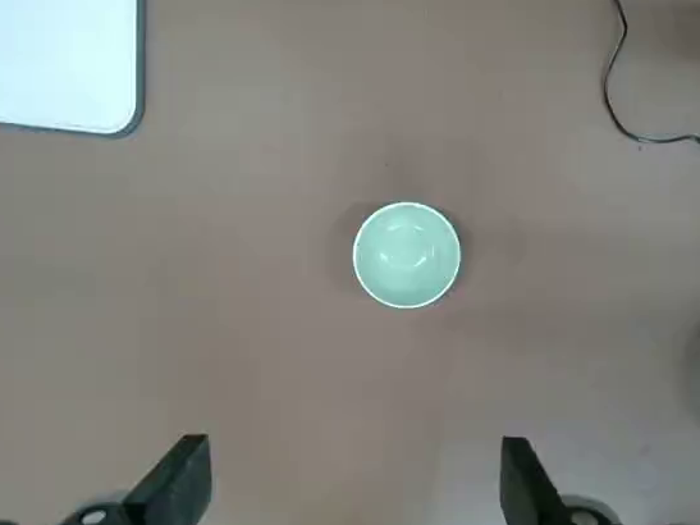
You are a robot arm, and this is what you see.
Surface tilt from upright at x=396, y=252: 87°
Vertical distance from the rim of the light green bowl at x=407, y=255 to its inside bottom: 4 cm
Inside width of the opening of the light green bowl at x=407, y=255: 11 cm
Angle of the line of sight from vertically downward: 11°
